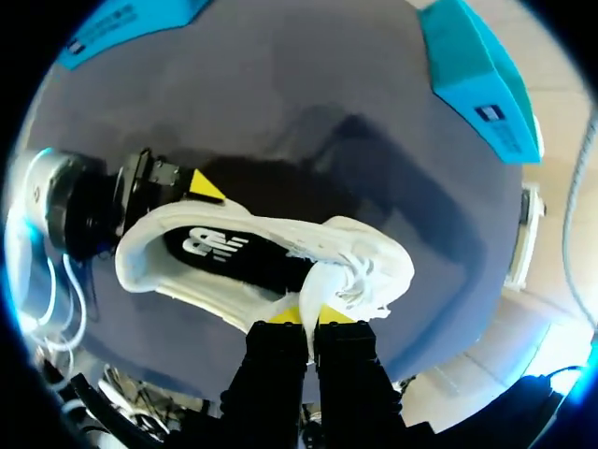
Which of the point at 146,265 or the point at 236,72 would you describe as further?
the point at 236,72

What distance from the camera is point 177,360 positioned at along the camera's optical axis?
0.211 m

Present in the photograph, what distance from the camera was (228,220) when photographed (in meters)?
0.124

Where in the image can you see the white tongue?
(326, 283)

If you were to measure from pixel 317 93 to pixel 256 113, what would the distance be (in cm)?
7.7

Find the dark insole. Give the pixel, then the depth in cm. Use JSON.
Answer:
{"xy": [224, 250], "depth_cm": 16.7}

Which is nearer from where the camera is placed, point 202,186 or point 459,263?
point 202,186

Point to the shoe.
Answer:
(363,267)

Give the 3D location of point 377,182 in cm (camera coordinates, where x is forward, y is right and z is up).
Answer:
(23.6, 8.4, 6.0)

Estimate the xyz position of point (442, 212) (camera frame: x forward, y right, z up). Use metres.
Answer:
(0.280, 0.221, 0.030)

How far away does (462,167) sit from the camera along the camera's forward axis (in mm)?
278

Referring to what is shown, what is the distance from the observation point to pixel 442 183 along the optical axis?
26.9 centimetres

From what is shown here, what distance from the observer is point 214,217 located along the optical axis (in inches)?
4.75

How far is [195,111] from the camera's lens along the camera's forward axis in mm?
162

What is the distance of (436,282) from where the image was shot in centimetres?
31.2

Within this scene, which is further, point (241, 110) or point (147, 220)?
point (241, 110)

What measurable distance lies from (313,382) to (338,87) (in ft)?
1.537

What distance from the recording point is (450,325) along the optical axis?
37.7 cm

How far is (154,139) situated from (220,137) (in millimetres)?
86

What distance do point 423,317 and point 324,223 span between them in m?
0.301
